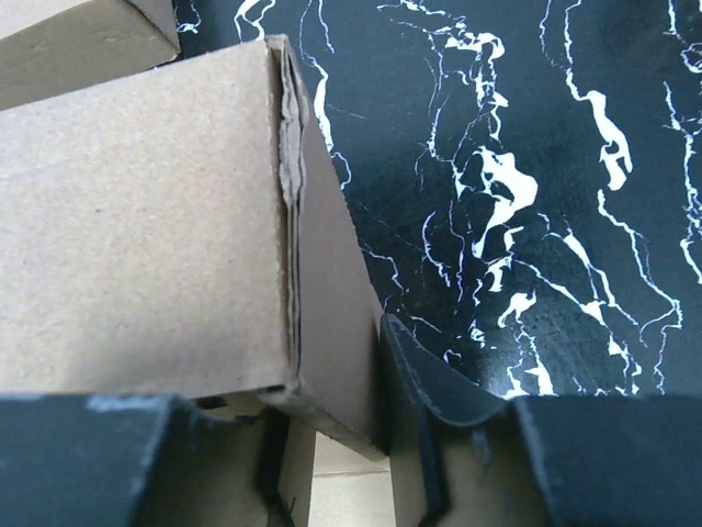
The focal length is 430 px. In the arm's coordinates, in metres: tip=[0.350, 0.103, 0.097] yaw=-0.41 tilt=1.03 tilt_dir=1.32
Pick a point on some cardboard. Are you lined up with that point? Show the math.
Cardboard: pixel (61, 46)
Where the gripper would land if lowered straight down: (350, 324)
Gap right in the picture ≈ -0.178 m
Gap up in the picture ≈ 0.159 m
Picture right, in the arm's axes = (cos(yaw), sin(yaw)) = (cos(-0.41), sin(-0.41)) = (0.917, -0.399)
Picture up, in the arm's axes = (-sin(yaw), cos(yaw)) = (0.399, 0.917)
Move = gap right * picture right + gap up * picture up = -0.178 * (0.917, -0.399) + 0.159 * (0.399, 0.917) = (-0.100, 0.217) m
New position = tip + move = (0.350, 0.103) + (-0.100, 0.217) = (0.250, 0.320) m
Distance to move = sqrt((-0.100)^2 + 0.217^2) = 0.239 m
Lined up (within 0.02 m)? 0.239 >= 0.02, so no
